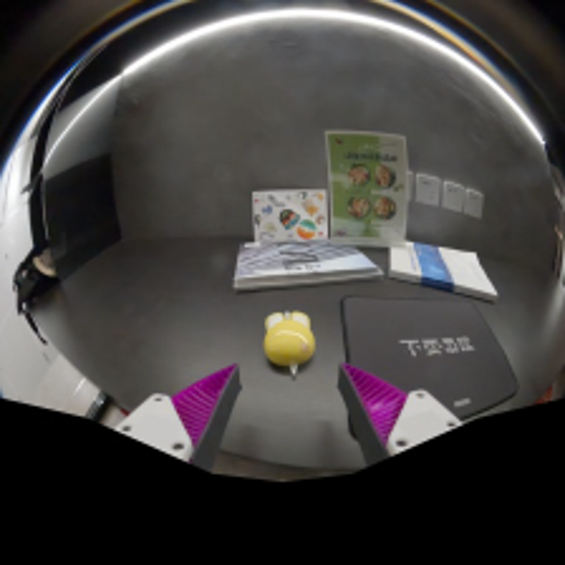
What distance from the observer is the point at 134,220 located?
2.500ft

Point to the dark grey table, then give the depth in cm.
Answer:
(177,316), 34.1 cm

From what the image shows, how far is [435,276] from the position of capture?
399 mm

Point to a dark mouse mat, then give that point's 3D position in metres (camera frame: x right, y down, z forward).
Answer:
(435,349), at (0.218, 0.097, 0.250)

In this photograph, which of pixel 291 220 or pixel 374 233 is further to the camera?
pixel 291 220

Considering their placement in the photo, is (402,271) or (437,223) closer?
(402,271)

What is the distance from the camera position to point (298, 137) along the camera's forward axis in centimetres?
53.6

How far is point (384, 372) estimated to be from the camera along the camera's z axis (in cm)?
23.1

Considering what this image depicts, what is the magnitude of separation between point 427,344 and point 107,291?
0.666m

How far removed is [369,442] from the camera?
0.073m

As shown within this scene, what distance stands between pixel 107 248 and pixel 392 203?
109.1 cm

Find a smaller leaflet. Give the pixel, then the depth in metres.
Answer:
(288, 215), 0.611 metres

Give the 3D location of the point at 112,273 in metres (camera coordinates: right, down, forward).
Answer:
(-0.502, -0.024, 0.503)

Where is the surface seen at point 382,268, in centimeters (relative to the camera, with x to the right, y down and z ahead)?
(23.3, -3.1, 48.2)

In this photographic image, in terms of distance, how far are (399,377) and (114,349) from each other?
0.408 meters

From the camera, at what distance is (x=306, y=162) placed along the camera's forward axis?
1.870 ft

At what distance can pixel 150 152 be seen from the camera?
0.615 m

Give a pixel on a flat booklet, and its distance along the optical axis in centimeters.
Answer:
(303,263), 48.0 centimeters

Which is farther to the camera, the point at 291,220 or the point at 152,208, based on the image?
the point at 152,208

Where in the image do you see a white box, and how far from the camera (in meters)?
[445, 268], 0.427 meters

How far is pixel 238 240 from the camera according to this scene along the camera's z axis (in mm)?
667

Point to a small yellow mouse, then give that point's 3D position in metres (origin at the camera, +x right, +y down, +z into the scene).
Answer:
[291,334], at (0.010, 0.060, 0.249)

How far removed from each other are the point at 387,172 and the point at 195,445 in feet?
2.006
